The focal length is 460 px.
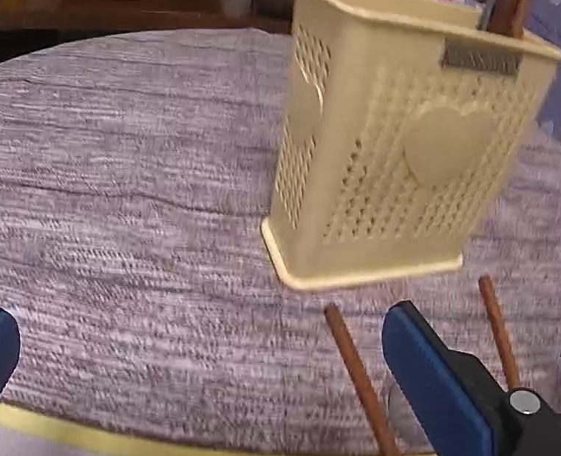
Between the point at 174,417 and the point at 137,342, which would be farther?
the point at 137,342

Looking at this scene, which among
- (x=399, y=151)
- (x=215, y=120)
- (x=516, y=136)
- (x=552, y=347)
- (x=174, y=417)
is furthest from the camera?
(x=215, y=120)

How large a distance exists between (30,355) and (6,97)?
0.293m

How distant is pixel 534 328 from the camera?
259 millimetres

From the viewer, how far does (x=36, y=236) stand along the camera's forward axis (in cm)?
23.9

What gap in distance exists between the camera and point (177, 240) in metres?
0.263

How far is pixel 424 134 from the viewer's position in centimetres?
20.1

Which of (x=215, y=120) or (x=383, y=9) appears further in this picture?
(x=215, y=120)

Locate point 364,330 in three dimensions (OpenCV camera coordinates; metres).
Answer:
(0.046, 0.056, 0.239)

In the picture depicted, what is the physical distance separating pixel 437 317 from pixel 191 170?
197 mm

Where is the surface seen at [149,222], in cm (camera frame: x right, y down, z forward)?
(-8.0, -0.3, 27.0)

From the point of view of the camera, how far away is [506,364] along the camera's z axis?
233 mm

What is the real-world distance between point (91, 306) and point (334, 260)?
131mm

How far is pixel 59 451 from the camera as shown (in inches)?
6.05

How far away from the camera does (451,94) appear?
191mm

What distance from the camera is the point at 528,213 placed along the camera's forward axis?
14.21 inches

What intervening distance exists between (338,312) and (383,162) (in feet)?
0.277

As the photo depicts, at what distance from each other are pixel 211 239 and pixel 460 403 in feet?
0.684

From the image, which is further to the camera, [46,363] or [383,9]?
[383,9]

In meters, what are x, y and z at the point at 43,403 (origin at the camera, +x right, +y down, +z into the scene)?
(-0.098, 0.080, 0.168)

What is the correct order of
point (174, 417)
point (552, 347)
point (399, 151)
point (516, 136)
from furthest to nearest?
1. point (552, 347)
2. point (516, 136)
3. point (399, 151)
4. point (174, 417)

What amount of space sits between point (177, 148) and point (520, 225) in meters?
0.290

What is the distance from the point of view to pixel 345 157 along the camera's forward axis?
199mm
